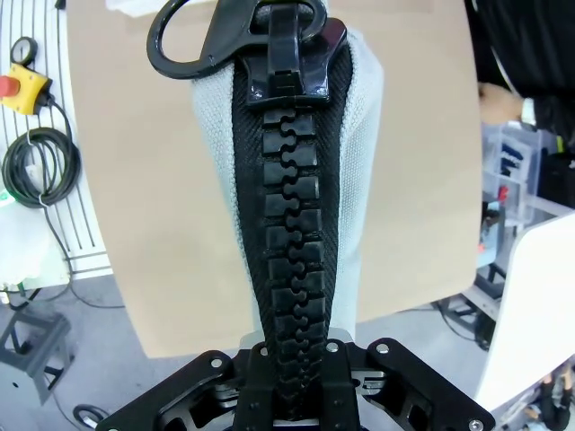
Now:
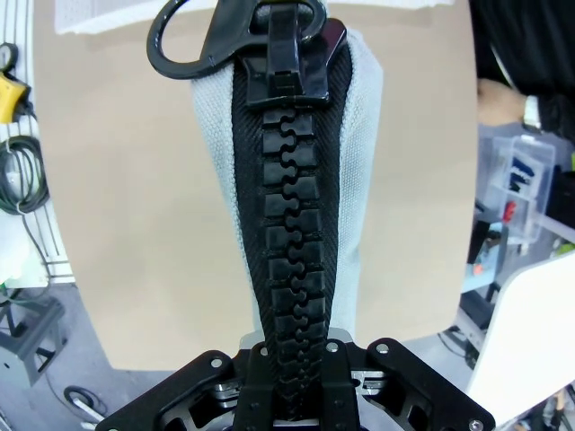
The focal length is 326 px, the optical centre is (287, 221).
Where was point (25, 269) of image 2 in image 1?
[44, 267]
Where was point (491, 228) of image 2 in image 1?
[490, 207]
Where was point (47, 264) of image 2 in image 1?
[69, 260]
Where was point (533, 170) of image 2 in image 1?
[521, 153]
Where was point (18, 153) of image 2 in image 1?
[40, 144]
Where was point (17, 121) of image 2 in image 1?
[37, 113]
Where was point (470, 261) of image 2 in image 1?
hidden
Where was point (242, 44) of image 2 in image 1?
on the gripper
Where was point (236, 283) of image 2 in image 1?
hidden
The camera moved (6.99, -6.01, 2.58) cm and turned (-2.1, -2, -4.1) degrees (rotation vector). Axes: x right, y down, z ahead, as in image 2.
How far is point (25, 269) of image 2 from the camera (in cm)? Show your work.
In image 1: (44, 267)
Lens distortion: too large to triangulate
Depth ≈ 50.1 cm
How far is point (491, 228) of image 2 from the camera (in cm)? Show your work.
In image 1: (490, 207)
Lens distortion: too large to triangulate
Depth ≈ 98.3 cm
